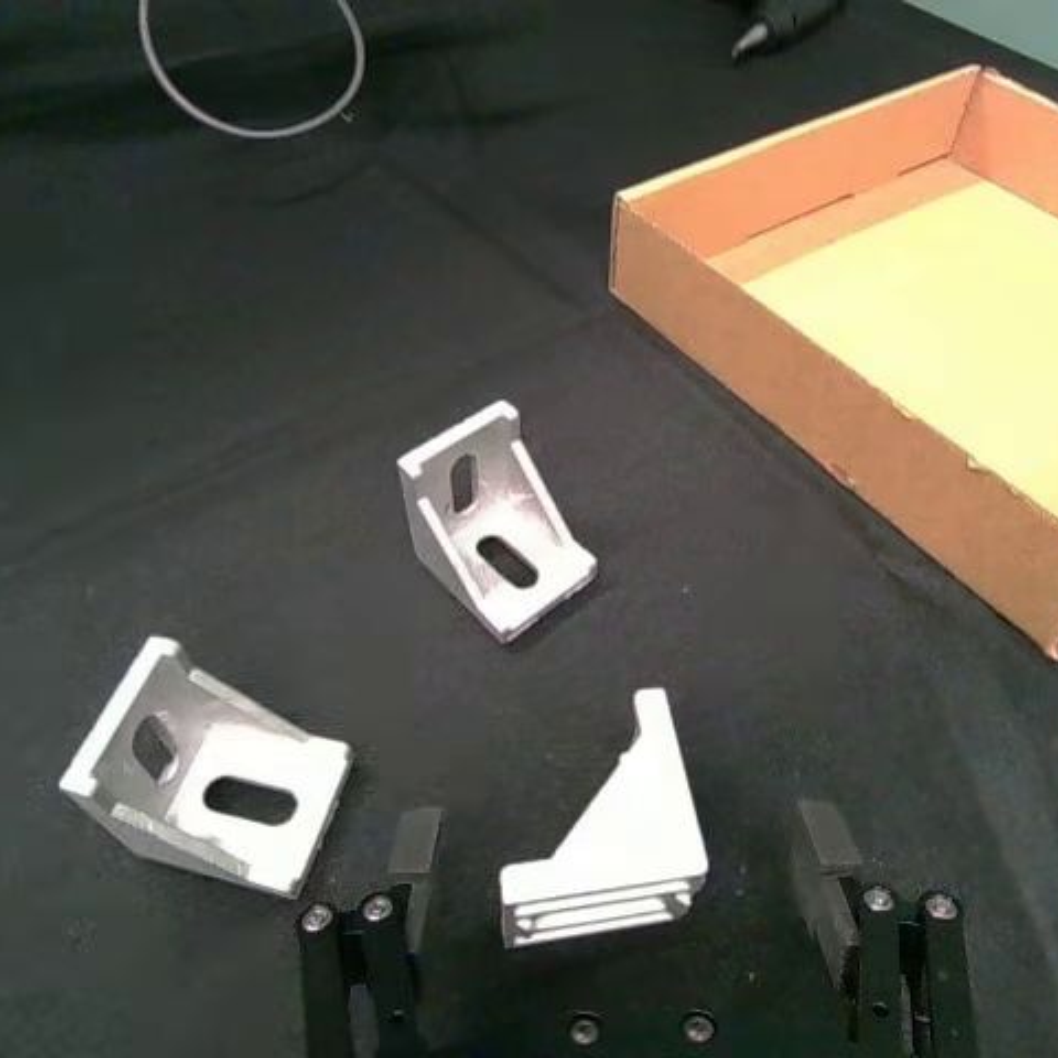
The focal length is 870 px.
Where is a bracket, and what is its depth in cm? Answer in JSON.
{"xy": [175, 743], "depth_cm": 19.3}
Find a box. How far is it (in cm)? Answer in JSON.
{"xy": [988, 303], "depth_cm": 33.0}
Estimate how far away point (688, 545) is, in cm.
25.5
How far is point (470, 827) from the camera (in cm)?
20.3
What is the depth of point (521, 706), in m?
0.222
